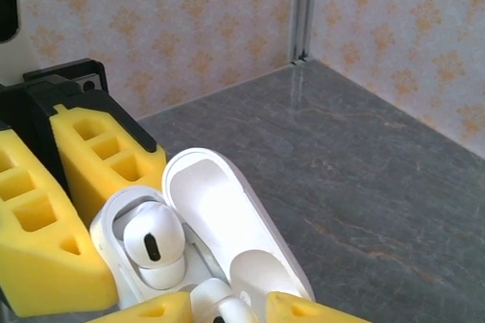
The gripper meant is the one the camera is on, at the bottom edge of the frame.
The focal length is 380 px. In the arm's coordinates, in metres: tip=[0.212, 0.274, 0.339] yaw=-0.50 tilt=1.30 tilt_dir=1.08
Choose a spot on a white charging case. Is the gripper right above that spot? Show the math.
White charging case: at (236, 245)
Where the gripper would land: (228, 309)
Gap right in the picture ≈ 0.002 m
Gap up in the picture ≈ 0.016 m
Picture right, in the arm's axes = (cos(yaw), sin(yaw)) = (cos(-0.50), sin(-0.50)) = (0.878, -0.479)
Picture up, in the arm's axes = (-sin(yaw), cos(yaw)) = (0.479, 0.878)
Move = gap right · picture right + gap up · picture up = 0.002 · (0.878, -0.479) + 0.016 · (0.479, 0.878) = (0.009, 0.013) m
Target = tip + move = (0.212, 0.274) + (0.009, 0.013) = (0.221, 0.287) m
Distance to move = √(0.009² + 0.013²) = 0.016 m
Lined up (within 0.02 m)? 0.016 < 0.02, so yes
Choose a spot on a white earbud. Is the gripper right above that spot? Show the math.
White earbud: at (153, 234)
Where the gripper would land: (228, 309)
Gap right in the picture ≈ -0.018 m
Gap up in the picture ≈ 0.013 m
Picture right, in the arm's axes = (cos(yaw), sin(yaw)) = (cos(-0.50), sin(-0.50)) = (0.878, -0.479)
Picture up, in the arm's axes = (-sin(yaw), cos(yaw)) = (0.479, 0.878)
Move = gap right · picture right + gap up · picture up = -0.018 · (0.878, -0.479) + 0.013 · (0.479, 0.878) = (-0.010, 0.020) m
Target = tip + move = (0.212, 0.274) + (-0.010, 0.020) = (0.202, 0.294) m
Distance to move = √((-0.010)² + 0.020²) = 0.022 m
Lined up (within 0.02 m)? 0.022 ≥ 0.02, so no
